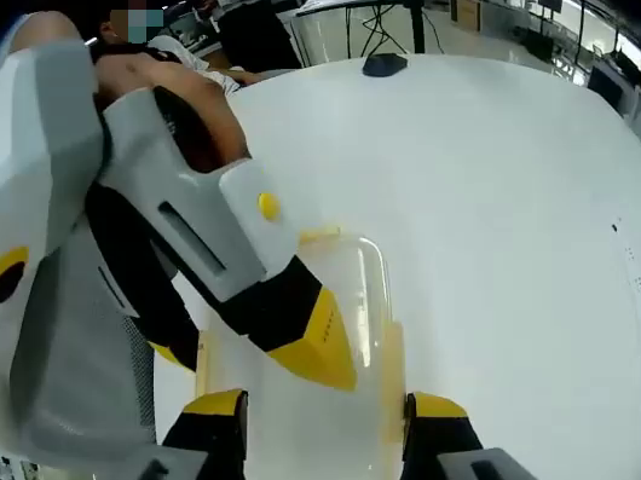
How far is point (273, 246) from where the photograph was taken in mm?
62

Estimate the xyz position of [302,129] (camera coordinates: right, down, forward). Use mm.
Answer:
(-25, -159, 343)

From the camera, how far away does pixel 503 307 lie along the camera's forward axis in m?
0.17

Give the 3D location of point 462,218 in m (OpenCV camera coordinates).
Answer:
(0.137, -0.024, 0.219)

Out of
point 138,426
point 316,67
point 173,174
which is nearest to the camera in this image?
point 173,174

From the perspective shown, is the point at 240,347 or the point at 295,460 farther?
the point at 240,347

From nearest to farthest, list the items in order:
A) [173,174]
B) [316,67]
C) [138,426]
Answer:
[173,174]
[138,426]
[316,67]

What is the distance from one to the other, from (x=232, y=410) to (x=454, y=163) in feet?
0.98

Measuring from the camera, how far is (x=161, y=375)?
0.21m

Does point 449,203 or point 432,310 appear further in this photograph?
point 449,203

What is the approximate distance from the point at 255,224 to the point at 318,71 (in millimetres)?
533

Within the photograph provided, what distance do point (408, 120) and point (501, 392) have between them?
33.1 centimetres

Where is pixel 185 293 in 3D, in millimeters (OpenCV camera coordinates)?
(-149, 55, 249)

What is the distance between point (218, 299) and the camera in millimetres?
68

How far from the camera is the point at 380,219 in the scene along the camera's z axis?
0.24 metres

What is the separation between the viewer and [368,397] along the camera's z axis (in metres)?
0.16

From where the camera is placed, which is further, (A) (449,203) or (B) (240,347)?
(A) (449,203)

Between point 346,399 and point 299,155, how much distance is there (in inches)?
10.88

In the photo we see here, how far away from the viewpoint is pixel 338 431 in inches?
6.01

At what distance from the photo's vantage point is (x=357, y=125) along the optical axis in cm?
32.1

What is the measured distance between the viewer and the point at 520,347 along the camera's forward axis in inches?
5.82

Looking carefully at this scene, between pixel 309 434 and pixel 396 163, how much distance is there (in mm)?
280

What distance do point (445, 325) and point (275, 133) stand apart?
33.4 cm
